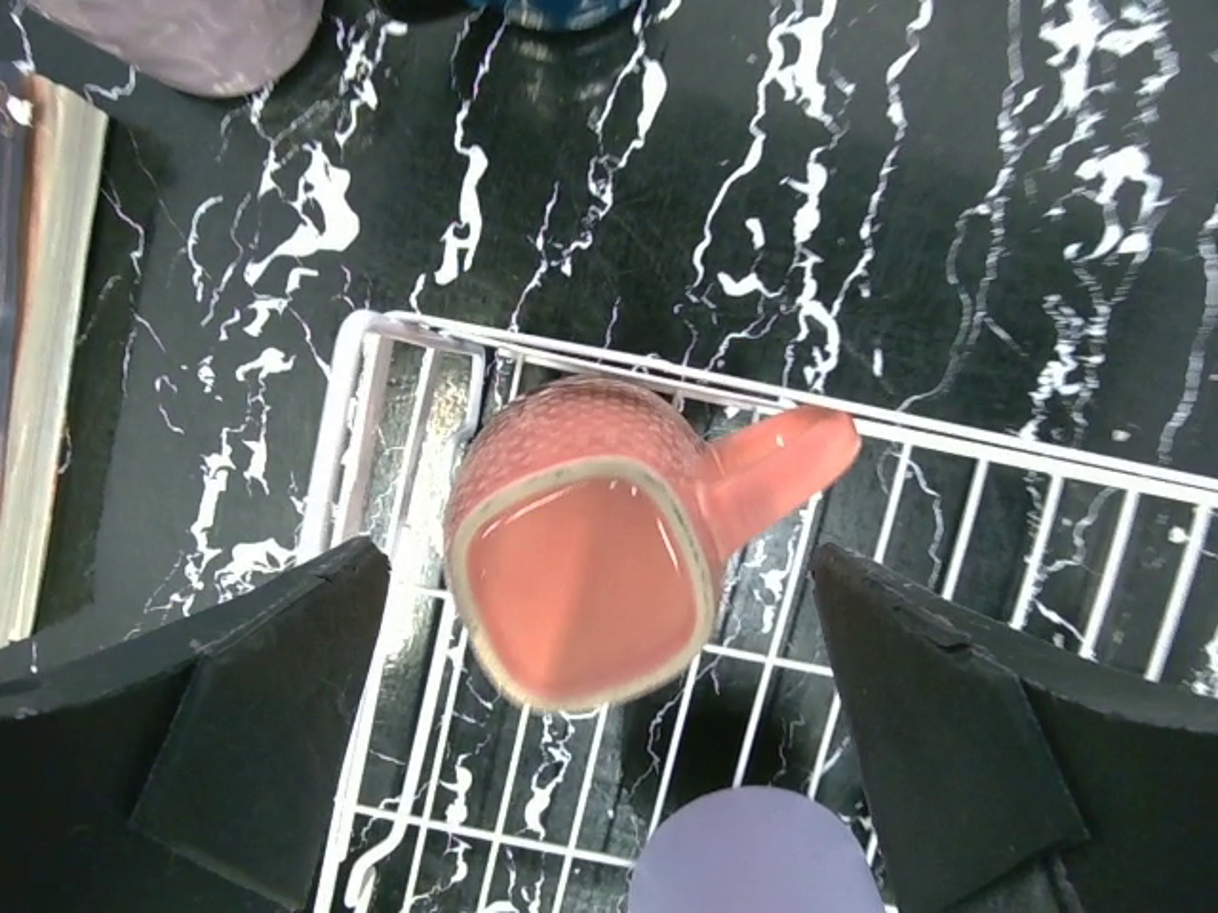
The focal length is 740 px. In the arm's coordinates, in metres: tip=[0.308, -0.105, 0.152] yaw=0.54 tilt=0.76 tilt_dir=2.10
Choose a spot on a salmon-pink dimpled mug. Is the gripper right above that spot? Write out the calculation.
Salmon-pink dimpled mug: at (579, 571)
Spot straight below the gripper: (602, 559)
Gap right in the image: about -0.005 m
Gap up in the image: about -0.002 m
Image right, in the arm's axes = (cos(yaw), sin(yaw)) = (cos(0.54), sin(0.54)) = (0.858, 0.514)
Image up, in the arm's axes = (-sin(yaw), cos(yaw)) = (-0.514, 0.858)
Move = gap right * image right + gap up * image up = -0.005 * (0.858, 0.514) + (-0.002) * (-0.514, 0.858) = (-0.003, -0.004) m
Target = tip + move = (0.308, -0.105) + (-0.003, -0.004) = (0.305, -0.109) m
Distance to move = sqrt((-0.003)^2 + (-0.004)^2) = 0.005 m
Lined up (within 0.02 m)? 0.005 < 0.02, so yes
